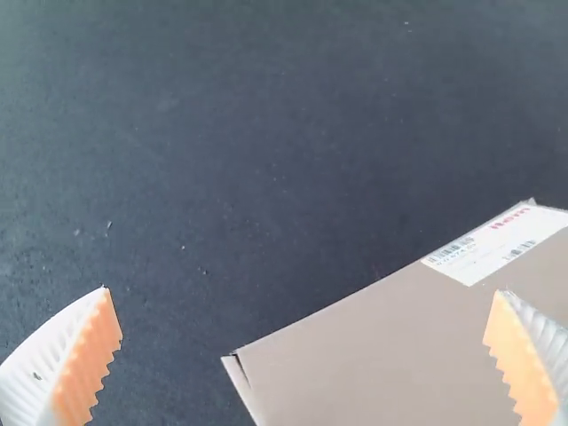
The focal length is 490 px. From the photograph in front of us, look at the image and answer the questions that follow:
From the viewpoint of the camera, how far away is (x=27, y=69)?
13.81 inches

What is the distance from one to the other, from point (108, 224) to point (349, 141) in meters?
0.18

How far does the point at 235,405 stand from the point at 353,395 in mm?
120

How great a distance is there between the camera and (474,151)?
346 mm

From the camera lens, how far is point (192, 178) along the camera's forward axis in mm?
325

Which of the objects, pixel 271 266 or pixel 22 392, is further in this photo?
pixel 271 266

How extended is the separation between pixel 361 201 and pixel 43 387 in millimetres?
266

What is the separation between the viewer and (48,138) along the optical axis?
1.080ft

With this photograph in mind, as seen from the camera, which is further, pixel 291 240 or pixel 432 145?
pixel 432 145

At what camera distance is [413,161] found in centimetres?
34.0

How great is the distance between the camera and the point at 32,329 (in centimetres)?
28.2

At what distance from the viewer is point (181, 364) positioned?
0.28 meters

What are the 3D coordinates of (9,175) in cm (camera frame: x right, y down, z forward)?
(-23.5, -3.7, 31.7)

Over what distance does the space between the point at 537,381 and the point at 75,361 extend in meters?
0.10

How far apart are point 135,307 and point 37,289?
0.08 metres

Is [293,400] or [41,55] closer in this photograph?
[293,400]

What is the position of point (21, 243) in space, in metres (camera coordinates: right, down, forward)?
(-0.208, 0.016, 0.301)

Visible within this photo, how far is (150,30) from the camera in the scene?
36.7 centimetres

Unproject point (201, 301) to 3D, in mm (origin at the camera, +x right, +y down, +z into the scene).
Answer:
(-66, 50, 299)

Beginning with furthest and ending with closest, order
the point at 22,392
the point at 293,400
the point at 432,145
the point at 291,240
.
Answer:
the point at 432,145 → the point at 291,240 → the point at 293,400 → the point at 22,392

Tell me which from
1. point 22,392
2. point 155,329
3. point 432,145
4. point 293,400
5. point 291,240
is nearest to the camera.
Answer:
point 22,392

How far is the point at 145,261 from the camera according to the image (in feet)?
1.00

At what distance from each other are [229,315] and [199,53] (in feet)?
0.67
